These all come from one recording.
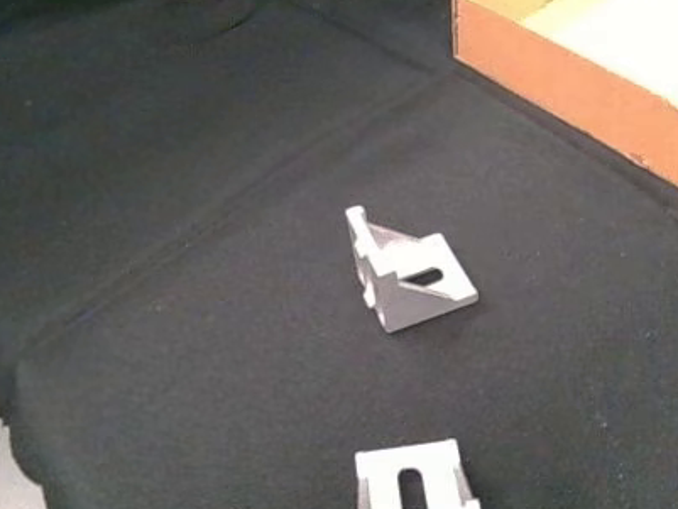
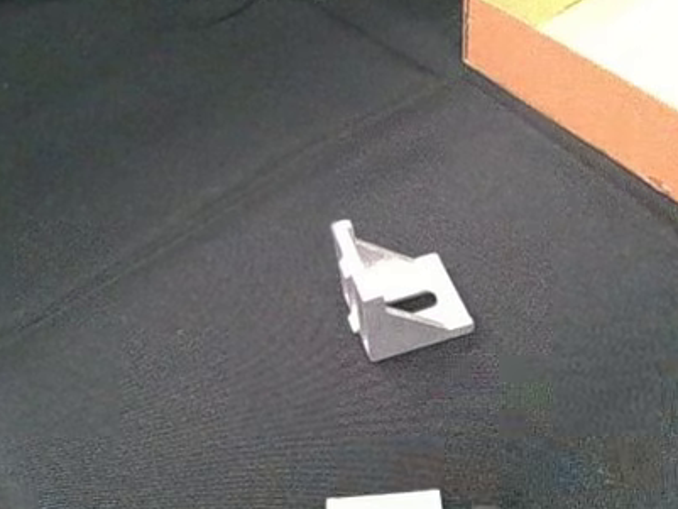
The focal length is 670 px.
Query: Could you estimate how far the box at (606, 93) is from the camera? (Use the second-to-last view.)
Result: 29.5 cm
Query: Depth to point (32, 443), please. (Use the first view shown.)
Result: 26.0 cm
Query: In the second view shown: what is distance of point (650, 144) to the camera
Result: 26.7 cm
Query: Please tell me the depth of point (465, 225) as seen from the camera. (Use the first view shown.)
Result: 29.4 cm
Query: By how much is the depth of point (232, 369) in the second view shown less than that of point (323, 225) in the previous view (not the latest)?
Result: 6.3 cm
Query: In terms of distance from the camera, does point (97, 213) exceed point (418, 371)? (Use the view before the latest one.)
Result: yep
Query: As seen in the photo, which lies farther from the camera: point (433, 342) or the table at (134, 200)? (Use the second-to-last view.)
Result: the table at (134, 200)
